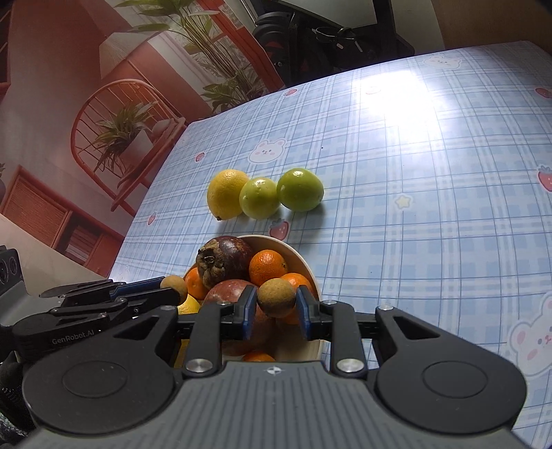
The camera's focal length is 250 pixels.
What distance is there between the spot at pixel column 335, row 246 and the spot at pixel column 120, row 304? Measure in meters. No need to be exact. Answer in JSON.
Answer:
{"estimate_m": 0.19}
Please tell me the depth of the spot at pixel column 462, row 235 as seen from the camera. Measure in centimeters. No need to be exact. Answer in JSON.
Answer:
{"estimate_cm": 16}
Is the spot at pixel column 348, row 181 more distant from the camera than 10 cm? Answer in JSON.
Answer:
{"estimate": true}
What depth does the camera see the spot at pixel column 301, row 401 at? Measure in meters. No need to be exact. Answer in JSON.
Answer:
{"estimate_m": 0.04}
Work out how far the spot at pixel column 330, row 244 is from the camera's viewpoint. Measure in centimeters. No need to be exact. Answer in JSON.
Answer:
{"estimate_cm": 23}
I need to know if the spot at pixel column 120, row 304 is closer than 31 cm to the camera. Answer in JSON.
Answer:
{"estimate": true}
